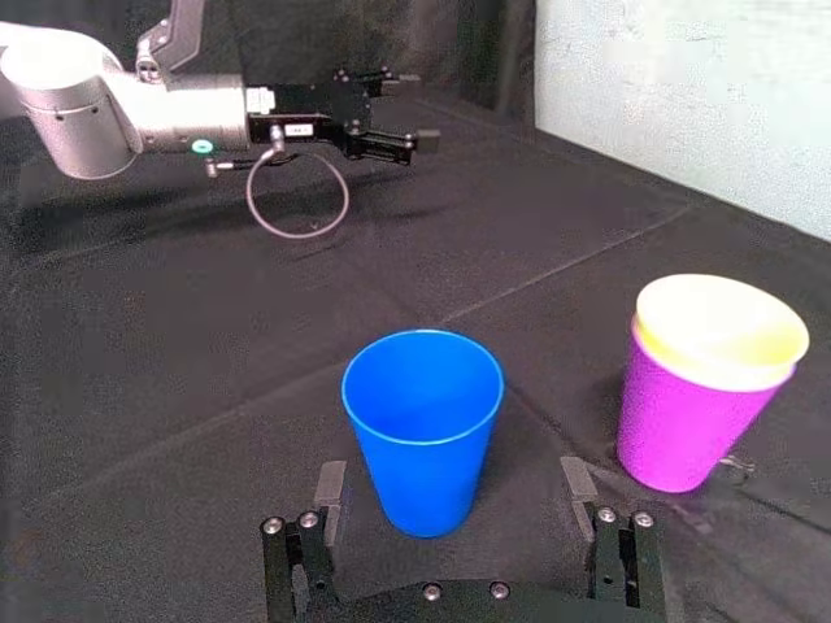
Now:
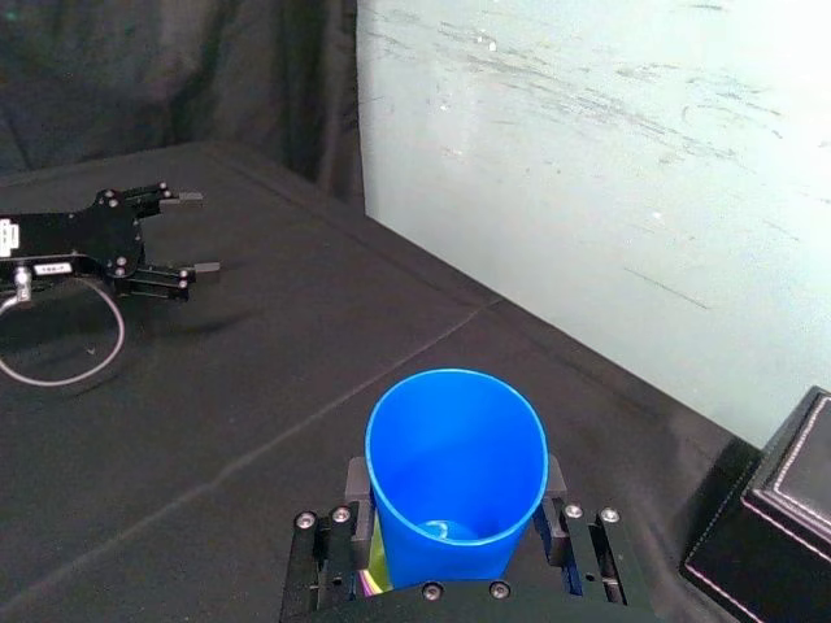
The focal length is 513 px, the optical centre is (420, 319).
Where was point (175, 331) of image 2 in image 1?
[384, 216]
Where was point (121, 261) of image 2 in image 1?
[356, 122]
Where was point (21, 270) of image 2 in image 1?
[275, 128]
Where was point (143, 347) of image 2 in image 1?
[360, 224]
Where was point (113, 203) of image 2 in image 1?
[345, 78]
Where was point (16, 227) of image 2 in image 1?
[272, 93]
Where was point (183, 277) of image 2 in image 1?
[408, 139]
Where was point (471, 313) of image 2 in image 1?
[678, 210]
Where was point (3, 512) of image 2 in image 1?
[261, 328]
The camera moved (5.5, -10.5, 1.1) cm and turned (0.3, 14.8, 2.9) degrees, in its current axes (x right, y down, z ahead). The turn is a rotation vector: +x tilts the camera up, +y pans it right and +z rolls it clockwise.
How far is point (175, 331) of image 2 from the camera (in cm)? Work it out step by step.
Match in image 1: (384, 216)
Lens distortion: small
Without the rotation = (384, 216) rotated by (-0.3, -14.8, -2.9) degrees = (240, 219)
Parallax in y = 219 - 331 = -112 px
Pixels from centre = 219 - 319 = -100 px
Depth = (focal length * move down - pixels from centre * move ahead) / parallax = (513 * (-10.5) - (-100) * 1.1) / (-112) = (-5386.5 - (-110)) / (-112) = -5276.5 / (-112) = 47.1 cm
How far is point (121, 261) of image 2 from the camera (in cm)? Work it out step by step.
Match in image 1: (356, 122)
Lens distortion: small
Without the rotation = (356, 122) rotated by (-0.3, -14.8, -2.9) degrees = (203, 118)
Parallax in y = 118 - 261 = -143 px
Pixels from centre = 118 - 319 = -201 px
Depth = (focal length * move down - pixels from centre * move ahead) / parallax = (513 * (-10.5) - (-201) * 1.1) / (-143) = (-5386.5 - (-221.1)) / (-143) = -5165.4 / (-143) = 36.1 cm
